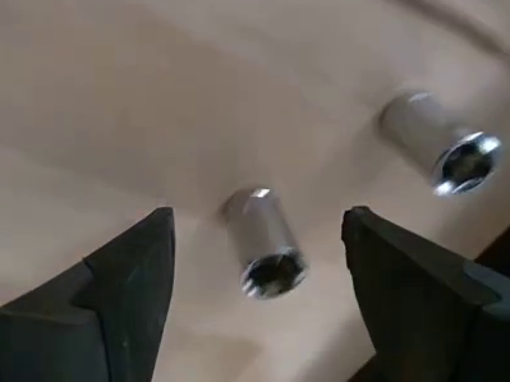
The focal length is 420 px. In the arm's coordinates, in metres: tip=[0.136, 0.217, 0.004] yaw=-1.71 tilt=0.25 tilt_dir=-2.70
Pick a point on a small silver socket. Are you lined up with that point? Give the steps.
Small silver socket: at (258, 243)
Going straight down, the gripper lands at: (263, 220)
Error right in the image ≈ -0.001 m
Error up in the image ≈ -0.004 m
Image right, in the arm's axes = (cos(yaw), sin(yaw)) = (cos(-1.71), sin(-1.71)) = (-0.139, -0.990)
Image up, in the arm's axes = (-sin(yaw), cos(yaw)) = (0.990, -0.139)
Move = error right · image right + error up · image up = -0.001 · (-0.139, -0.990) + (-0.004) · (0.990, -0.139) = (-0.004, 0.002) m
New position = tip + move = (0.136, 0.217) + (-0.004, 0.002) = (0.132, 0.219) m
Length of the move = √((-0.004)² + 0.002²) = 0.004 m
Lined up (within 0.02 m)? 0.004 < 0.02, so yes
